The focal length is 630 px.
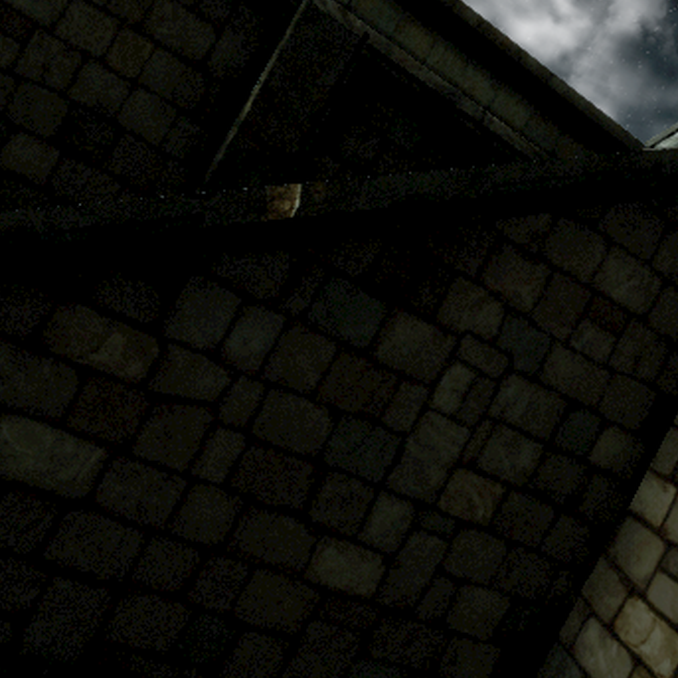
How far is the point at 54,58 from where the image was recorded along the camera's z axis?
549 centimetres

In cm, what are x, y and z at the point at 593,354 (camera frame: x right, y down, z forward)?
(179, 11, 421)

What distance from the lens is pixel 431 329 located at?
393cm

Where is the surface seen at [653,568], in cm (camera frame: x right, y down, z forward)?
(214, 154, 415)

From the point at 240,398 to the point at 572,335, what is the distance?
7.22ft

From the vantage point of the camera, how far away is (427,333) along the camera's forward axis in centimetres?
393

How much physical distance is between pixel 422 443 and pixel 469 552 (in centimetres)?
89

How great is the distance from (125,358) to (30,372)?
448mm

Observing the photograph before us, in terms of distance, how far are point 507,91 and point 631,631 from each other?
484 cm

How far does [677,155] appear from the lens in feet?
12.4

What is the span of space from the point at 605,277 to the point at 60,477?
3501 mm

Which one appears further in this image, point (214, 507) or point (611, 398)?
point (611, 398)

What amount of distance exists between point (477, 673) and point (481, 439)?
1735 mm

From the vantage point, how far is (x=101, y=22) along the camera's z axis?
18.0ft

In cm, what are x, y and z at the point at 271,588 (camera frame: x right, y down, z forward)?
(-37, 150, 410)

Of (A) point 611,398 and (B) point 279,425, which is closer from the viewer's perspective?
(B) point 279,425

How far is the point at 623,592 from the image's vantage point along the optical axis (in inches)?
169

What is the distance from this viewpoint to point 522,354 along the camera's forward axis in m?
4.10

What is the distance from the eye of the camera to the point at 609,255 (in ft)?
13.3

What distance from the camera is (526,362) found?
412 cm
